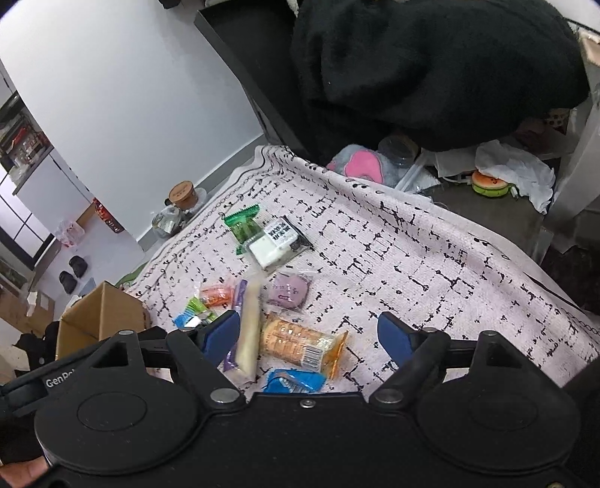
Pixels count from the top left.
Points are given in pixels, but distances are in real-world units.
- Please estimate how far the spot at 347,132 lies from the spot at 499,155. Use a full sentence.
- distance from the spot at 347,132 to the spot at 499,155 is roughly 9.2 in
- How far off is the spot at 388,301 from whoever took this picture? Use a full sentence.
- Judging by eye, the spot at 388,301 is 11.0 in from the camera.
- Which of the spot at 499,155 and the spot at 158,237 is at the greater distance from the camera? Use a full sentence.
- Of the two, the spot at 499,155 and the spot at 158,237, the farther is the spot at 158,237.
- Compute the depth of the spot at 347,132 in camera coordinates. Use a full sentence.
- The camera sees the spot at 347,132 at a depth of 15.0 in.
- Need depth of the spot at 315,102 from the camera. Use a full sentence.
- The z-distance from the camera to the spot at 315,102 is 14.1 in.
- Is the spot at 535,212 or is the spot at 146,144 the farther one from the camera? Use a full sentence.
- Of the spot at 535,212 and the spot at 146,144, the one sitting further away is the spot at 146,144.
